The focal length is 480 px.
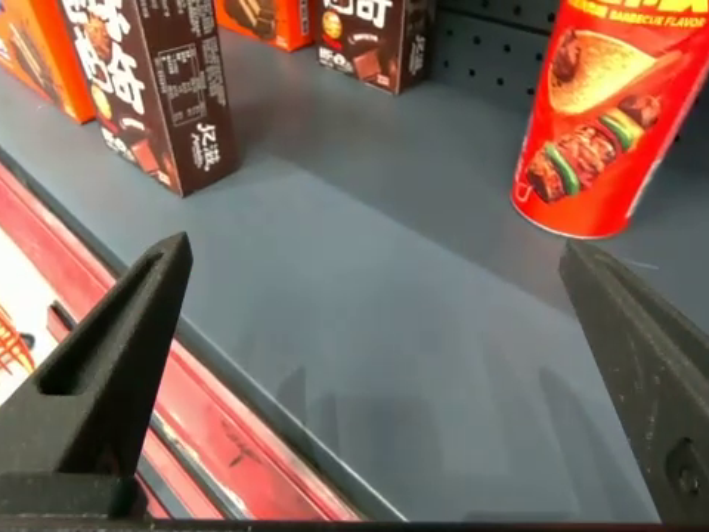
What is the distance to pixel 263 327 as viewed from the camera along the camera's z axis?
0.795ft

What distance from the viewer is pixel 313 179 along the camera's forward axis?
1.098ft

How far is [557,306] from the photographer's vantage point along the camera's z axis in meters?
0.246

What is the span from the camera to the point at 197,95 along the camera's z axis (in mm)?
289

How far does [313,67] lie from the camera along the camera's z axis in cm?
46.3

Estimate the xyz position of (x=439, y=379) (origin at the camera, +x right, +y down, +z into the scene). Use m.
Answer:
(0.039, 0.052, 0.223)

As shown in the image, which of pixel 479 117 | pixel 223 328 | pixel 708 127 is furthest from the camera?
pixel 479 117

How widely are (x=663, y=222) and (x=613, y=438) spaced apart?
0.508 ft

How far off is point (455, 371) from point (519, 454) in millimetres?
45

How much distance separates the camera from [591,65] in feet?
0.756

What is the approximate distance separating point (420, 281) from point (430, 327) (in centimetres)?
3.3

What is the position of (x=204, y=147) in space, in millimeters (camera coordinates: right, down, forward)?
(-96, -76, 310)

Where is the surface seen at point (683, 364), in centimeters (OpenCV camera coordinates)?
(5.7, 1.7, 8.3)

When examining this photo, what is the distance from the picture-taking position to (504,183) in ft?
1.089

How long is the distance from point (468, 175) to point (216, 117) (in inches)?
6.86

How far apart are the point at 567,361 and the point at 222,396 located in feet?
0.519

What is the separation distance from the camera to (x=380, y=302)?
0.849 feet

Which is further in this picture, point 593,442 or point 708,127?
point 708,127

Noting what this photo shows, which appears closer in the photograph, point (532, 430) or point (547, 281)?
point (532, 430)

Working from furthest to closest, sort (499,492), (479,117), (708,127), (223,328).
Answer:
(479,117), (708,127), (223,328), (499,492)

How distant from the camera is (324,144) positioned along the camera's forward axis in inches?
14.47

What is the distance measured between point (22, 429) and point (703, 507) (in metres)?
0.104

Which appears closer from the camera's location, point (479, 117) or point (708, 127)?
point (708, 127)
